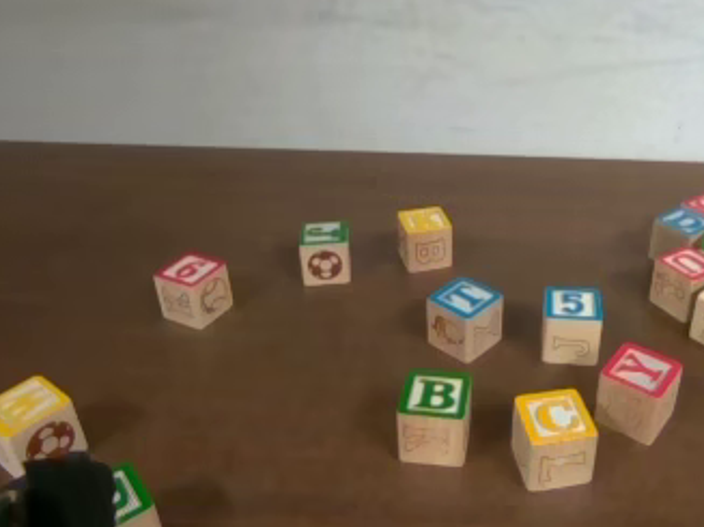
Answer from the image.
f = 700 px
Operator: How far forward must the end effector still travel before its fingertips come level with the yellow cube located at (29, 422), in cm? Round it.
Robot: 17 cm.
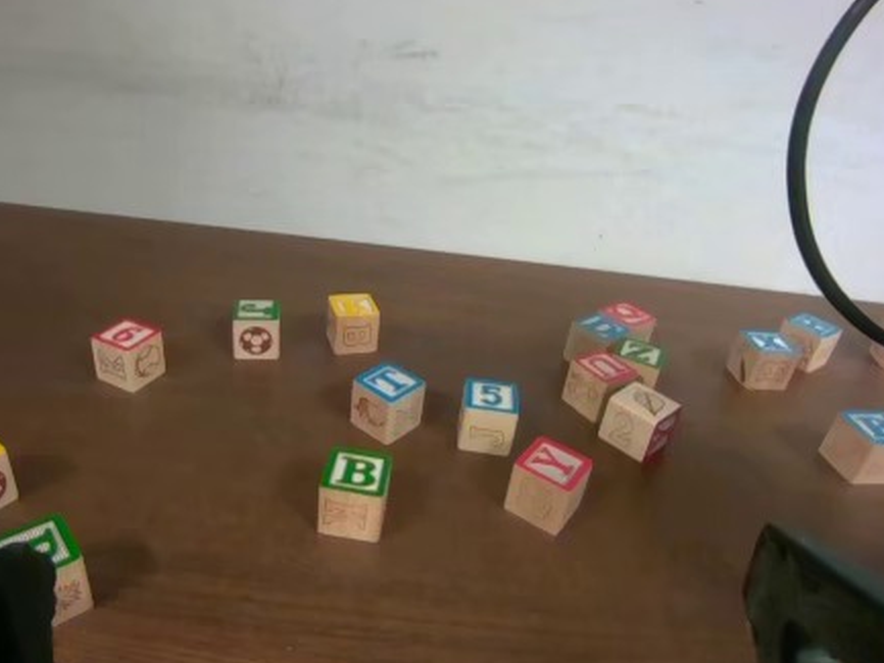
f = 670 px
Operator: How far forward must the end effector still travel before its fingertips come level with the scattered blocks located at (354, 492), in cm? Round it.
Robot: 17 cm.
